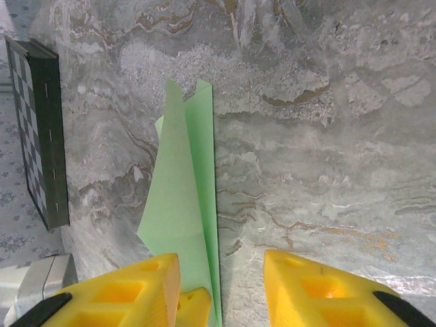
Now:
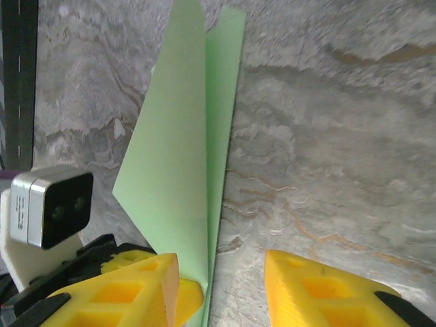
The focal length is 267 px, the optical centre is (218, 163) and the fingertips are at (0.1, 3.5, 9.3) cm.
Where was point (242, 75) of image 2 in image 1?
[216, 121]
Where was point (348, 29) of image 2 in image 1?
[272, 84]
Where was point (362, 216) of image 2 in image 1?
[310, 204]
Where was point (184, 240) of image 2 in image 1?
[191, 253]
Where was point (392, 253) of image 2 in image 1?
[333, 226]
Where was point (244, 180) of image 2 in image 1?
[233, 195]
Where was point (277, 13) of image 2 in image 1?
[230, 78]
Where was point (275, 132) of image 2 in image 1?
[246, 157]
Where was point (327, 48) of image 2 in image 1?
[263, 97]
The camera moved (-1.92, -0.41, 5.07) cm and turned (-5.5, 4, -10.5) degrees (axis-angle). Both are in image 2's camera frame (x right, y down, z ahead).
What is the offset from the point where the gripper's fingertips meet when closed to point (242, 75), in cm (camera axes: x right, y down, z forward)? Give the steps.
Same point in image 1: (216, 121)
Lens distortion: small
Corrected for the turn = (216, 121) rotated by (5.5, -4, 10.5) degrees = (207, 93)
Disparity in x = 207 - 242 = -35 px
Pixels from centre = 207 - 218 = -11 px
Depth = (focal length * move right - pixels from centre * move ahead) / disparity = (267 * (-1.92) - (-11) * 5.07) / (-35) = (-512.64 - (-55.77)) / (-35) = -456.87 / (-35) = 13.1 cm
Right of the camera = (x - centre x) * depth / focal length = (242 - 218) * 13.1 / 267 = 1.2 cm
Down from the camera = (y - centre y) * depth / focal length = (75 - 163) * 13.1 / 267 = -4.3 cm
Offset = (right, down, depth) - fingertips = (1.2, -4.3, 13.1) - (0.1, 3.5, 9.3) = (1.1, -7.8, 3.8) cm
Would the fingertips close on that exact spot? no
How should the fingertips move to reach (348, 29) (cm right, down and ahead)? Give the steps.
Same point in image 1: (272, 84)
Lens distortion: small
Corrected for the turn = (272, 84) rotated by (5.5, -4, 10.5) degrees = (270, 67)
Disparity in x = 270 - 348 = -78 px
Pixels from centre = 270 - 218 = 52 px
Depth = (focal length * move right - pixels from centre * move ahead) / disparity = (267 * (-1.92) - 52 * 5.07) / (-78) = (-512.64 - 263.64) / (-78) = -776.28 / (-78) = 10.0 cm
Right of the camera = (x - centre x) * depth / focal length = (348 - 218) * 10.0 / 267 = 4.9 cm
Down from the camera = (y - centre y) * depth / focal length = (29 - 163) * 10.0 / 267 = -5.0 cm
Offset = (right, down, depth) - fingertips = (4.9, -5.0, 10.0) - (0.1, 3.5, 9.3) = (4.8, -8.5, 0.7) cm
Would the fingertips close on that exact spot? no
